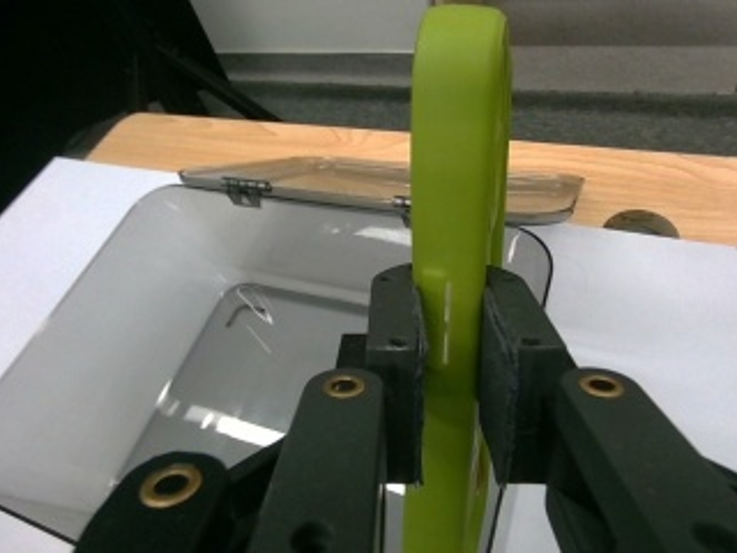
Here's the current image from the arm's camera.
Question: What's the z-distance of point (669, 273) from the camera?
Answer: 0.286 metres.

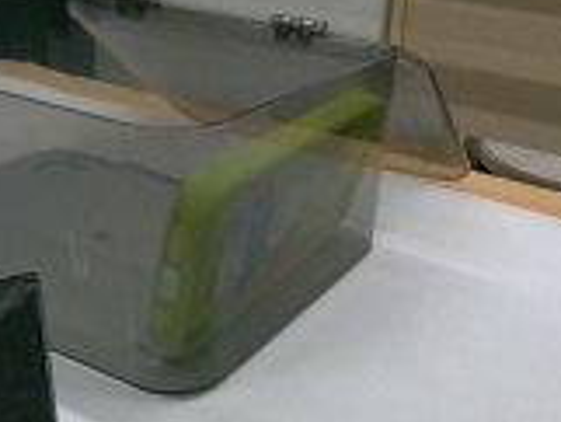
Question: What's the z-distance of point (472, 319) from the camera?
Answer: 0.318 metres.

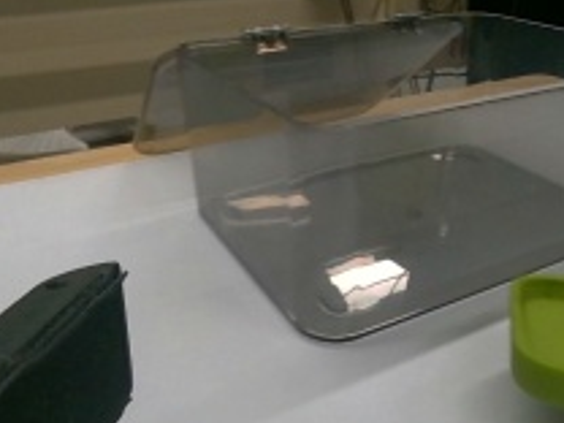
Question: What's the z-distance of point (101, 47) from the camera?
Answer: 1.396 metres.

